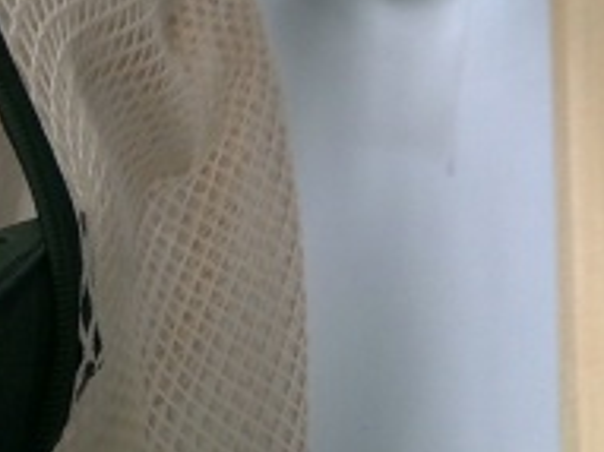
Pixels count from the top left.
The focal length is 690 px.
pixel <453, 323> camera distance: 22.4 cm
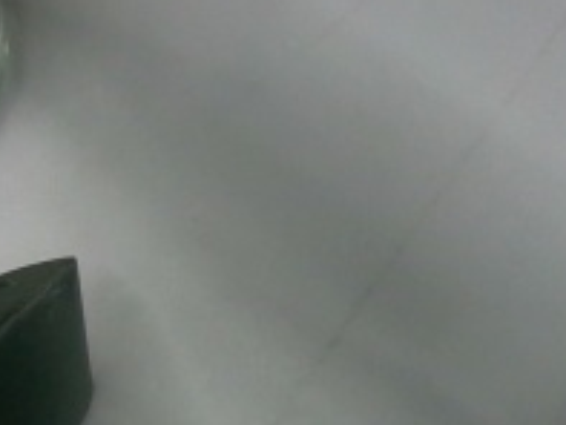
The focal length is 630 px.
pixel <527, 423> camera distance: 9.1 cm
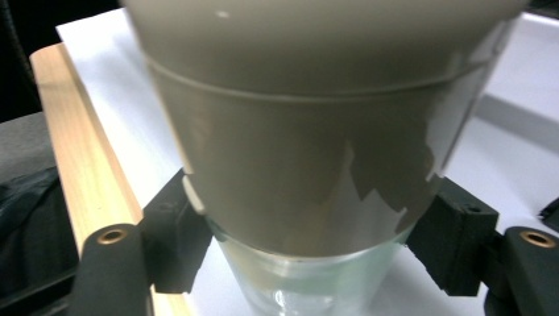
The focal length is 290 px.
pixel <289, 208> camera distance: 6.0 cm
